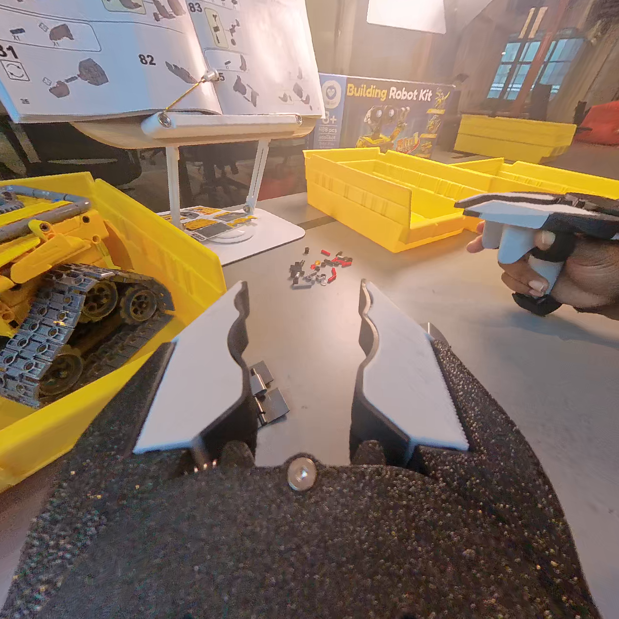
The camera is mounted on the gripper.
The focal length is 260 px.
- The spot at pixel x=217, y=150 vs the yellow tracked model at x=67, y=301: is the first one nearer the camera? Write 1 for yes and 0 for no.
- 0
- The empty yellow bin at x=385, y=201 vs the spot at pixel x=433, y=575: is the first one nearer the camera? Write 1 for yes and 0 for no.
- 0
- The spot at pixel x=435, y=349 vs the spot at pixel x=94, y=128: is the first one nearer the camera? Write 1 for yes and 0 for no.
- 1
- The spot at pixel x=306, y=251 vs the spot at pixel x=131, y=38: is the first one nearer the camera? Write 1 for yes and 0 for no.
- 0
